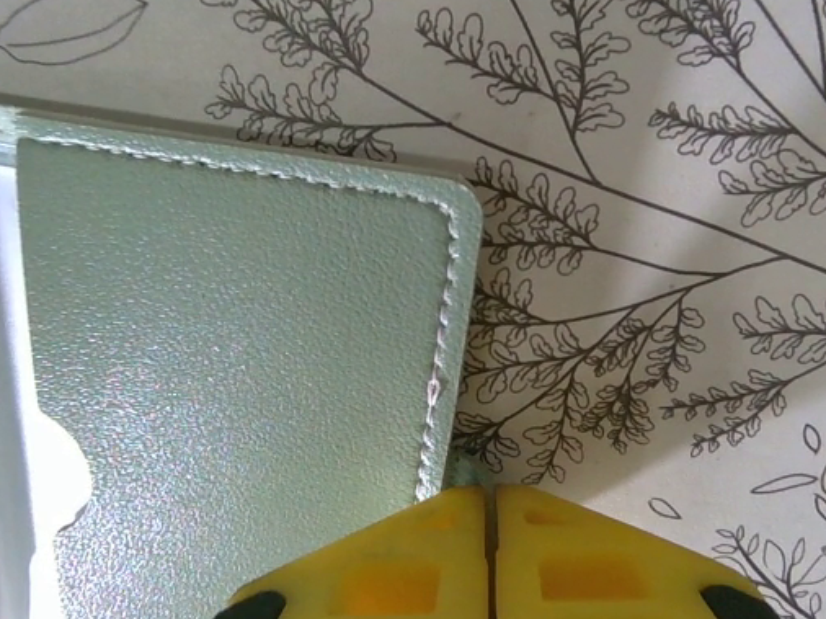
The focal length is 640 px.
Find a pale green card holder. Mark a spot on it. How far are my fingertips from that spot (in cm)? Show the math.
Where the fingertips would meet: at (491, 518), depth: about 9.3 cm
Pale green card holder: at (247, 316), depth: about 8.6 cm
Forward = object depth - fingertip depth = 8.6 - 9.3 = -0.7 cm
Right of the fingertips: about -3.3 cm
Down from the fingertips: about -3.0 cm
Straight-line distance = sqrt(forward^2 + right^2 + down^2) = sqrt((-0.7)^2 + (-3.3)^2 + (-3.0)^2) = 4.5 cm
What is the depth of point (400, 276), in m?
0.083
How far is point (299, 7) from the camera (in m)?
0.078
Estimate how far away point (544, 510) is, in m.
0.082
